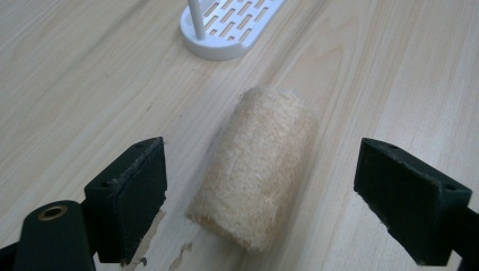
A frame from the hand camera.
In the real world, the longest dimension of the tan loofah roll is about 79 millimetres.
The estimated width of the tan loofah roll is 47 millimetres.
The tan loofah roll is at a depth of 110 millimetres.
